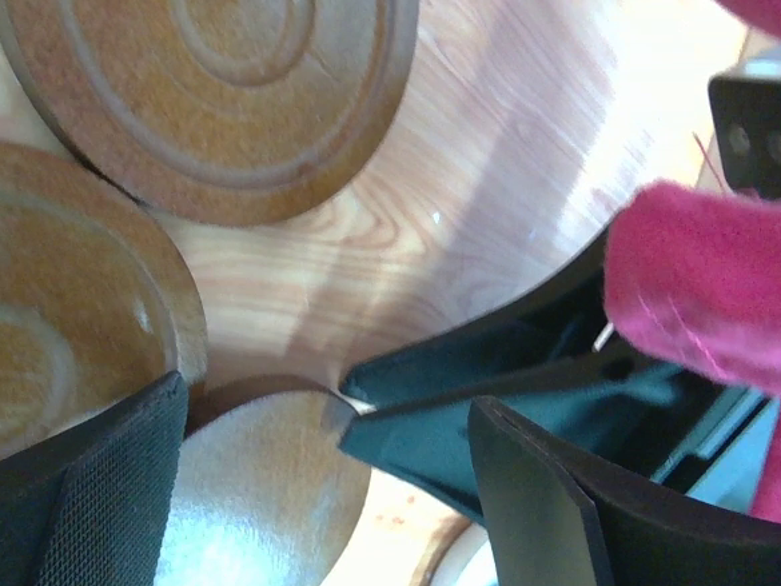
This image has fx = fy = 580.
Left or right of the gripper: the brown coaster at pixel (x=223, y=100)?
Left.
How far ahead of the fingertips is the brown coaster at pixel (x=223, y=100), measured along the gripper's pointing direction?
5.0 cm.
